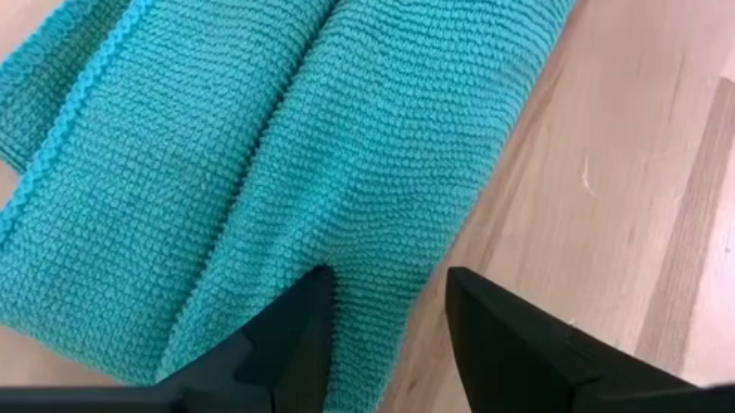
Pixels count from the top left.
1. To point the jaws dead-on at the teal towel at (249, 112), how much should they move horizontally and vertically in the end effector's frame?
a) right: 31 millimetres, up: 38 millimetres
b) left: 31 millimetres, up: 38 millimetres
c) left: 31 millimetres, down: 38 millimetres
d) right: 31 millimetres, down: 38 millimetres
b
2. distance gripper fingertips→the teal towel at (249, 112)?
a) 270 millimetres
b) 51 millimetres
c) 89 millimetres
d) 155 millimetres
b
